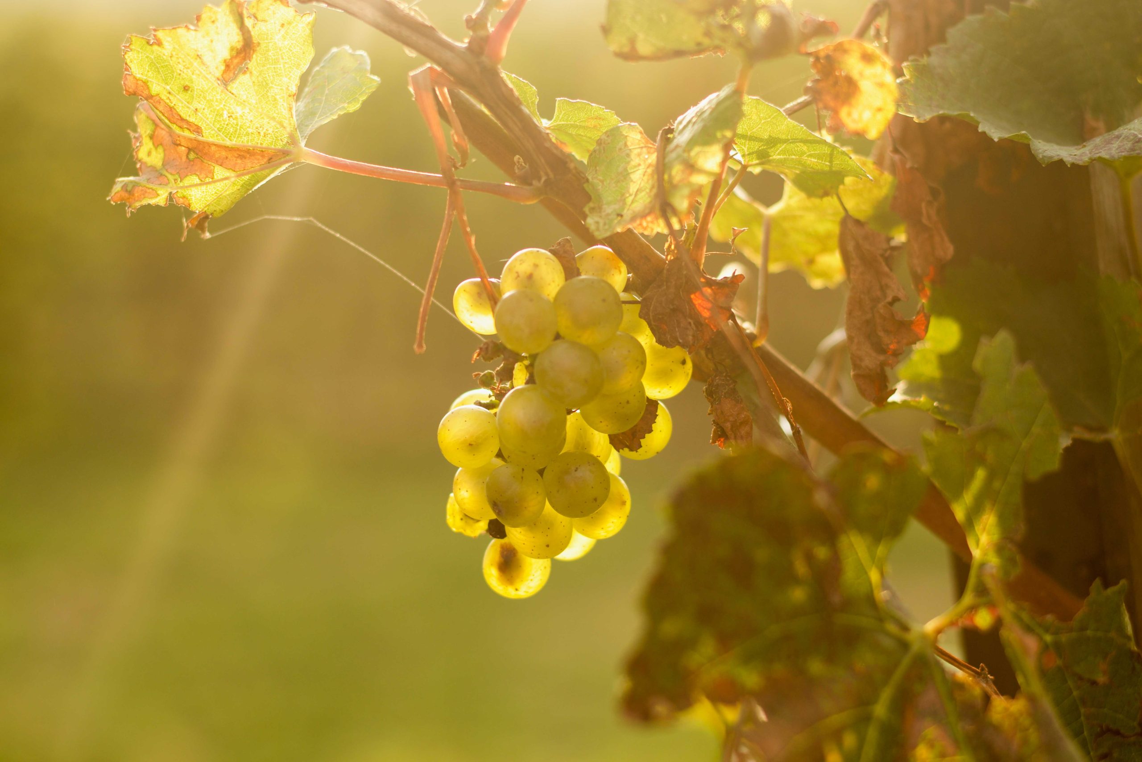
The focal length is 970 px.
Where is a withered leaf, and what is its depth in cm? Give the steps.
Position in the image: (874, 309)
Edges: (858, 219), (885, 400)
Size in pixels = sqrt((885 - 858)^2 + (400 - 219)^2) = 183 px
Real size ≈ 4.5 cm
Depth = focal length * real size / size in pixels = 970 * 4.5 / 183 = 23.9 cm
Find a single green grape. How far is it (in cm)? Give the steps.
Position in the image: (531, 423)
Edges: (516, 386), (548, 460)
Size in pixels = sqrt((548 - 516)^2 + (460 - 386)^2) = 81 px
Real size ≈ 1.6 cm
Depth = focal length * real size / size in pixels = 970 * 1.6 / 81 = 19.2 cm
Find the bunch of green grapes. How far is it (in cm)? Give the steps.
Position in the image: (553, 414)
Edges: (515, 595), (594, 246)
Size in pixels = sqrt((594 - 515)^2 + (595 - 246)^2) = 358 px
Real size ≈ 7.7 cm
Depth = focal length * real size / size in pixels = 970 * 7.7 / 358 = 20.9 cm
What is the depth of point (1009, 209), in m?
0.285
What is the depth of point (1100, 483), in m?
0.273
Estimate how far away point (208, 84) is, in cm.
23.1
